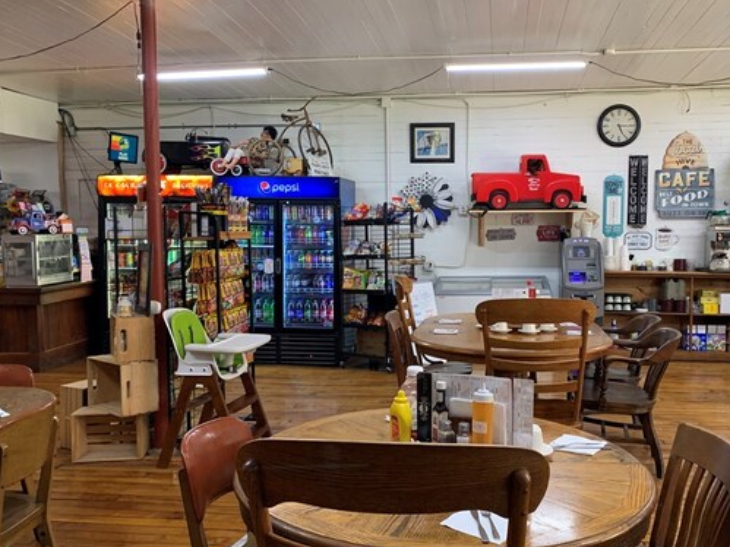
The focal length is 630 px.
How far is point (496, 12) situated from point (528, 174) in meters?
2.71

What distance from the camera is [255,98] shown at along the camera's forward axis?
8.06m

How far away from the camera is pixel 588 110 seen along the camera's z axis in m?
7.53

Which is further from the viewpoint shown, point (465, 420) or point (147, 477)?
point (147, 477)

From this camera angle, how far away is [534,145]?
25.1 ft

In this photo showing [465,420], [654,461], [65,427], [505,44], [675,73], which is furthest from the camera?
[675,73]

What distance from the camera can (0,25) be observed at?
5.33 meters

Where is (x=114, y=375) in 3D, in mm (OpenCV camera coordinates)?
(-1728, 704, 4479)

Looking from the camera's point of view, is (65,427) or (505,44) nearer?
(65,427)

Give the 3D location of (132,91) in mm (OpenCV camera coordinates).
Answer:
(-2830, -2224, 7861)

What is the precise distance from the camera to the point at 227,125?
8.26 meters

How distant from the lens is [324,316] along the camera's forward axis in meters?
7.32

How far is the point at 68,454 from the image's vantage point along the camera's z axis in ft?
15.0

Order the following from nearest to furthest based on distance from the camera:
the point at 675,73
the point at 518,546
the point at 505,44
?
the point at 518,546 < the point at 505,44 < the point at 675,73

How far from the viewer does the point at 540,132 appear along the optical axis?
25.1 ft

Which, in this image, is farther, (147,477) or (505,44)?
(505,44)

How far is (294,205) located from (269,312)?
129cm

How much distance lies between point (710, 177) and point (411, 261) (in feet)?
12.1

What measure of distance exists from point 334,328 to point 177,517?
379 centimetres

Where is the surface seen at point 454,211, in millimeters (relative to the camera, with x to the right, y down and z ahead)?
(1123, -780, 7880)

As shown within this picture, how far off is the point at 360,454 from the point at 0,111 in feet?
25.8

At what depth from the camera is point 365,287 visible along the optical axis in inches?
282

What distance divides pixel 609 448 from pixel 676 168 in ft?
20.8
